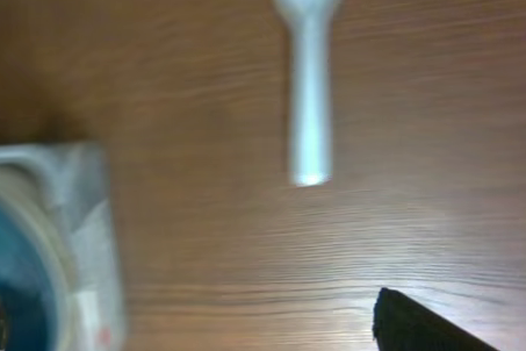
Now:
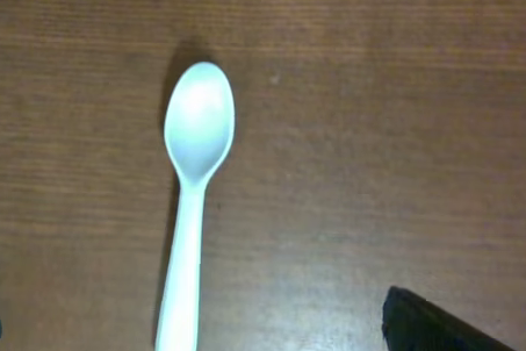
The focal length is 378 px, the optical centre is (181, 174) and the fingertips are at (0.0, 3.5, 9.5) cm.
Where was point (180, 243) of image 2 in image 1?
[302, 80]
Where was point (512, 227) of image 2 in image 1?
out of view
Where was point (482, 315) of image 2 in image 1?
out of view
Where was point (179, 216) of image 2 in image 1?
[298, 55]
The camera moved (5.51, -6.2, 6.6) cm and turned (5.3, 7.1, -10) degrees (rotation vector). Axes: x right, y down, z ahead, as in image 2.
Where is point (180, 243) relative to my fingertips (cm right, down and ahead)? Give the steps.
Match in image 1: (302, 80)
Lens distortion: small
Corrected for the turn = (302, 80) rotated by (-5.3, -7.1, 10) degrees = (261, 136)
Disparity in y = 136 − 243 = -107 px
Pixels from centre = 136 − 174 = -38 px
Depth = (focal length × move down − pixels from centre × move ahead) / disparity = (378 × (-6.2) − (-38) × 6.6) / (-107) = (-2343.6 − (-250.8)) / (-107) = -2092.8 / (-107) = 19.6 cm
Right of the camera = (x − centre x) × depth / focal length = (180 − 181) × 19.6 / 378 = -0.1 cm
Down from the camera = (y − centre y) × depth / focal length = (243 − 174) × 19.6 / 378 = 3.6 cm
From the fingertips = (right, down, depth) − fingertips = (-0.1, 3.6, 19.6) − (0.0, 3.5, 9.5) = (-0.1, 0.1, 10.1) cm
Is that point where the fingertips would close? no
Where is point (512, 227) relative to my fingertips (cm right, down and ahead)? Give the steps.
Match in image 1: out of view, so can't triangulate
Depth ≈ 19.2 cm
Right of the camera ≈ 17.1 cm
Down from the camera ≈ 2.7 cm
From the fingertips = (right, down, depth) − fingertips = (17.1, 2.7, 19.2) − (0.0, 3.5, 9.5) = (17.1, -0.8, 9.7) cm
Is that point where the fingertips would close? no
